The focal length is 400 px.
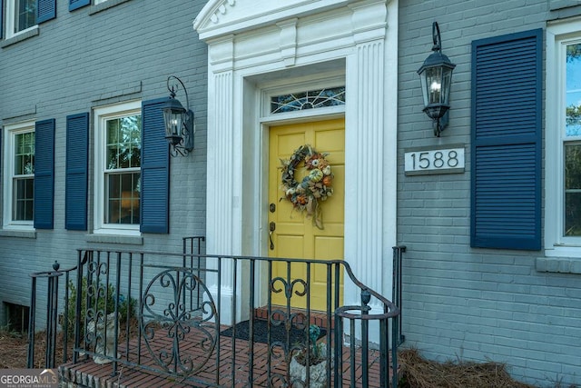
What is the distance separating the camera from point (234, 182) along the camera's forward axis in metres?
4.07

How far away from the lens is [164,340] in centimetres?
358

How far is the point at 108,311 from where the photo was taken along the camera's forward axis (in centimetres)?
438

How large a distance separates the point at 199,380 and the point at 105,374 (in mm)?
870

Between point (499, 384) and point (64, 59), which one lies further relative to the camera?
point (64, 59)

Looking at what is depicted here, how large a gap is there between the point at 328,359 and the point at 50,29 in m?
6.23

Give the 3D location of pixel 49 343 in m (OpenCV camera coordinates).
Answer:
(-2.09, 1.29, 3.43)

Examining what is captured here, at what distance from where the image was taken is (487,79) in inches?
119

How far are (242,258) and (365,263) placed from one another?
1181 mm

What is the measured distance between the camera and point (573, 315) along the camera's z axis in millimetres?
2760

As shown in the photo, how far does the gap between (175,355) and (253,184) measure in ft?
6.35

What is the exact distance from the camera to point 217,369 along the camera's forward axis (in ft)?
8.66

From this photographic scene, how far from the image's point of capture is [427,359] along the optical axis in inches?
125

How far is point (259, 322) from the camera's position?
3.97 meters

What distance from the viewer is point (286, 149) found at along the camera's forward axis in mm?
4195

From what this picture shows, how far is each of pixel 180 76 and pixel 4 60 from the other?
4.02 meters

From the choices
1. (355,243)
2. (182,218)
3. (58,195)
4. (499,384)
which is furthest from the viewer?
(58,195)

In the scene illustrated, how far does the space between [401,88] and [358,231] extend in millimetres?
1263

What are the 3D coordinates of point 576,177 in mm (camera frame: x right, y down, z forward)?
(2086, -119, 2881)

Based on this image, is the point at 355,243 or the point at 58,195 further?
the point at 58,195

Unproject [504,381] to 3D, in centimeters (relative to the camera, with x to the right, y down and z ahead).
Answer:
(153, 134, 284)

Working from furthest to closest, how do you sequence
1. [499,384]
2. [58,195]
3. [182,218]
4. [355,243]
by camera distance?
[58,195]
[182,218]
[355,243]
[499,384]
